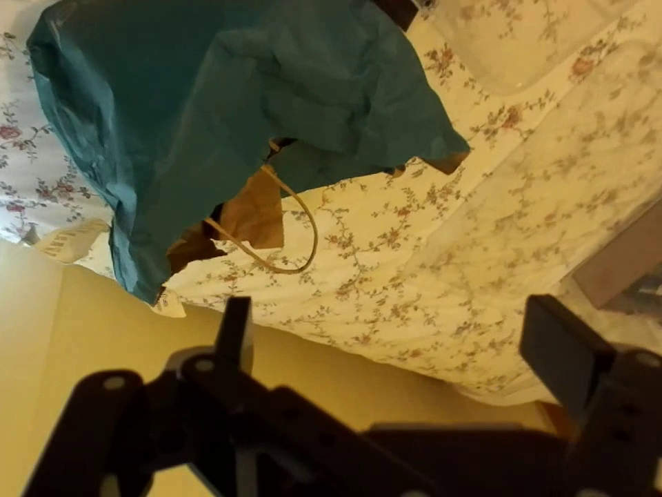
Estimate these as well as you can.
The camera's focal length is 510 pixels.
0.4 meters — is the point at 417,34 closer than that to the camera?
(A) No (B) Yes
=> (A) No
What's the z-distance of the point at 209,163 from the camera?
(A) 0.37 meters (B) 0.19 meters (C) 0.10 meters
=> (A) 0.37 meters
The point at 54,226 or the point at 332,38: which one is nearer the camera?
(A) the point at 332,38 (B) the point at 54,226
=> (A) the point at 332,38
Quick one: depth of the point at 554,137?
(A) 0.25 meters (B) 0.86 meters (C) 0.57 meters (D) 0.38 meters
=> (B) 0.86 meters
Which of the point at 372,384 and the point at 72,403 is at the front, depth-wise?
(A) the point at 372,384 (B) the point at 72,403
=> (B) the point at 72,403
